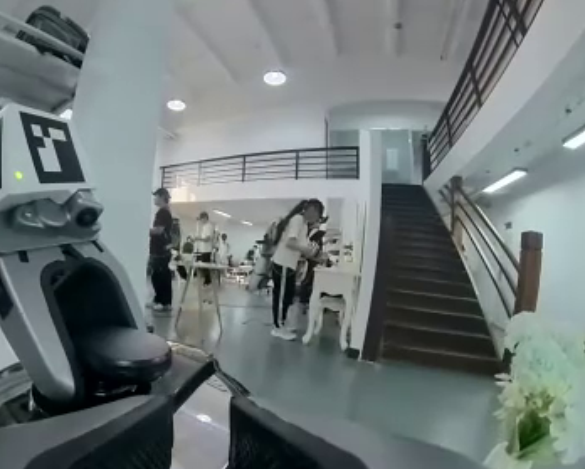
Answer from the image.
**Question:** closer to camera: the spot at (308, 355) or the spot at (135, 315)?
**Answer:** spot at (135, 315)

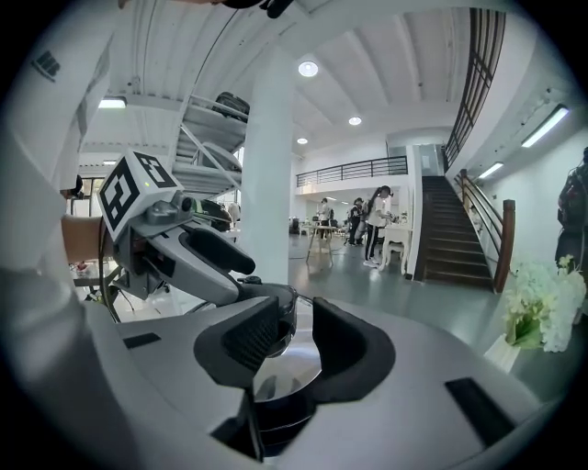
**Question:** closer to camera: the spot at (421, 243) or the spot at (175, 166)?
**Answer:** spot at (175, 166)

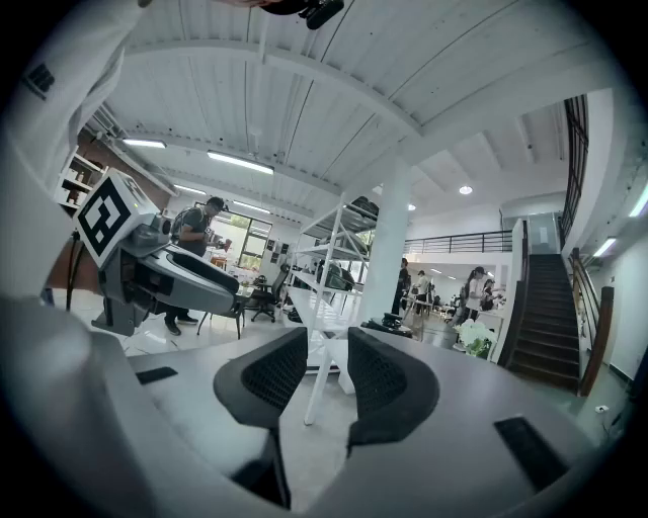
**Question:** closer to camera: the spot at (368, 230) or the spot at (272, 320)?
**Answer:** spot at (368, 230)

